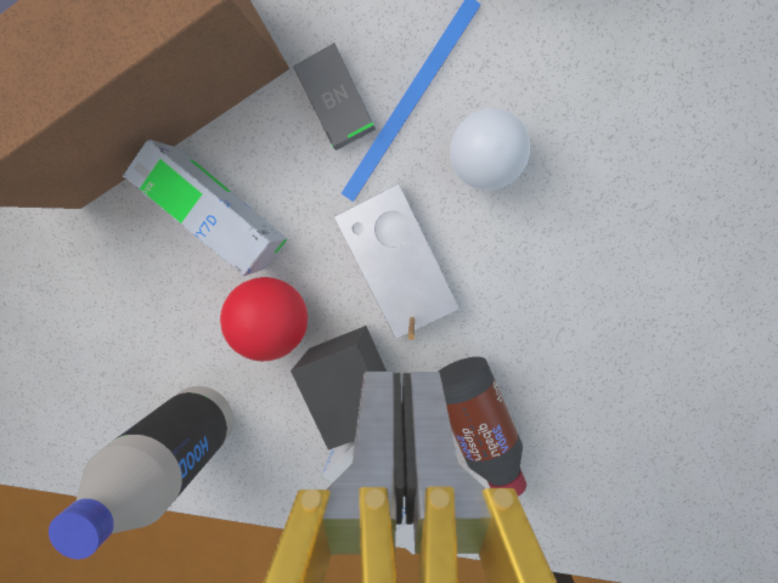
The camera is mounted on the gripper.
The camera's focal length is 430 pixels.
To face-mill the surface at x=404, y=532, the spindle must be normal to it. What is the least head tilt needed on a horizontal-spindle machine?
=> approximately 90 degrees
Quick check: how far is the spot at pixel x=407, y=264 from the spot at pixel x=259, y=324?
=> approximately 122 mm
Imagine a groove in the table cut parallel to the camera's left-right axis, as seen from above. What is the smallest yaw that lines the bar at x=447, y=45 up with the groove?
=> approximately 56 degrees
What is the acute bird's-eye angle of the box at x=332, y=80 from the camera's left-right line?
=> approximately 64 degrees
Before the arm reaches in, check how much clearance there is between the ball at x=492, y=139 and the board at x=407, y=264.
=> approximately 42 mm
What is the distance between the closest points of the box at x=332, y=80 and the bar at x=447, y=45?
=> approximately 4 mm
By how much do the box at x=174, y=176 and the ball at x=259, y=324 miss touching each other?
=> approximately 4 mm
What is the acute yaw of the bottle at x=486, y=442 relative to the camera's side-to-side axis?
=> approximately 66 degrees
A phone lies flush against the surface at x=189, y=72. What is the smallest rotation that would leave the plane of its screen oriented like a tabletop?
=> approximately 90 degrees
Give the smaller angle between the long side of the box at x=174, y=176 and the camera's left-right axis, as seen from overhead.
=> approximately 40 degrees
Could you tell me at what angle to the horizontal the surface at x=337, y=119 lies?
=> approximately 0 degrees
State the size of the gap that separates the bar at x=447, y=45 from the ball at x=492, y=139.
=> approximately 43 mm
